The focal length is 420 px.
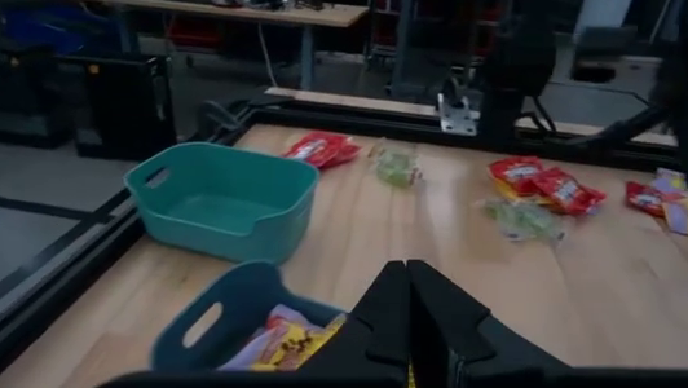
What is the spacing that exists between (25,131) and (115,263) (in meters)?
2.579

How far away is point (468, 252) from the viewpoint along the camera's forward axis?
1.290ft

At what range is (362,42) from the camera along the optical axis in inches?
136.60

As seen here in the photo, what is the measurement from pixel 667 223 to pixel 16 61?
106.55 inches

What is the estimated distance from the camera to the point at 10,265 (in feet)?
5.083

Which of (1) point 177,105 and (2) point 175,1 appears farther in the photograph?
(1) point 177,105

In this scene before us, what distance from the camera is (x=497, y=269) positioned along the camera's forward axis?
1.227 feet

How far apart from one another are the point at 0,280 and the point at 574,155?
1802mm

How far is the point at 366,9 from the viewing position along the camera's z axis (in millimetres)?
2612

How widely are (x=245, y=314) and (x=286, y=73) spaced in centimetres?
278.8

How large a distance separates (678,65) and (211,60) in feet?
11.862

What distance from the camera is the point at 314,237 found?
40.1 cm

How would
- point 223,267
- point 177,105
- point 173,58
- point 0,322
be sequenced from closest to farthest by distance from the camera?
point 0,322, point 223,267, point 177,105, point 173,58

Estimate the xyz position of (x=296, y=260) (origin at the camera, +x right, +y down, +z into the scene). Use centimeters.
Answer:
(-4.1, 5.9, 37.0)

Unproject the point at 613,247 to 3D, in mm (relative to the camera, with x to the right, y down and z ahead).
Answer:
(276, 55, 413)

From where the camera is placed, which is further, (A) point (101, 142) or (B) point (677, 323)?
(A) point (101, 142)

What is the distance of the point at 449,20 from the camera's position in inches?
120.14

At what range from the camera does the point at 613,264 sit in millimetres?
389

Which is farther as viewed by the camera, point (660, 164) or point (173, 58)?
point (173, 58)

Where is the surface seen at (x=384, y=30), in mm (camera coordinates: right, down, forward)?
(335, -1333, 3449)

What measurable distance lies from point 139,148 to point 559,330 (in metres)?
2.382

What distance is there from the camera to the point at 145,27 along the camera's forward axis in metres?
3.385

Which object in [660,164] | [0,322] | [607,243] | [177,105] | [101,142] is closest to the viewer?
[0,322]
